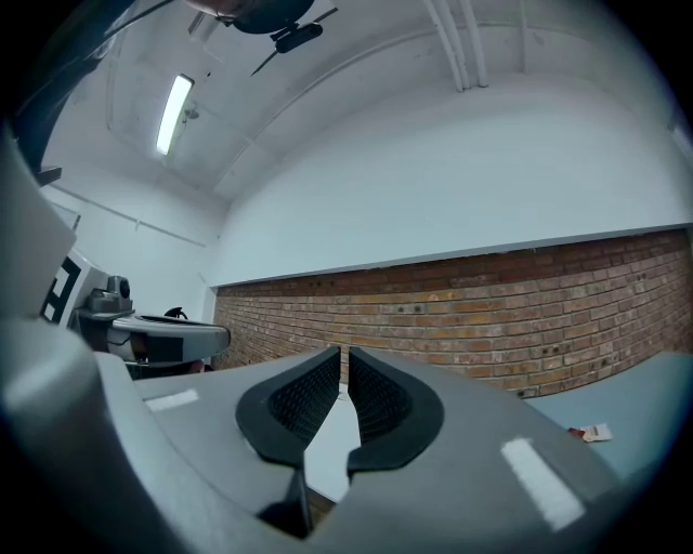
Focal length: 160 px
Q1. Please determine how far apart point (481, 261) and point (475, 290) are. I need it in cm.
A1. My estimate is 14cm.

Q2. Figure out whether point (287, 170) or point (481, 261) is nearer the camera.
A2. The closer one is point (481, 261).

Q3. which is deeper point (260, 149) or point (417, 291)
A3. Point (260, 149) is further.

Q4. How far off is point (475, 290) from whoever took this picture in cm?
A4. It's about 61cm away.

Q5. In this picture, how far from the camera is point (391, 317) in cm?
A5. That's 79cm.

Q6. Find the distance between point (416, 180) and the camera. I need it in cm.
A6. The camera is 74cm from point (416, 180).

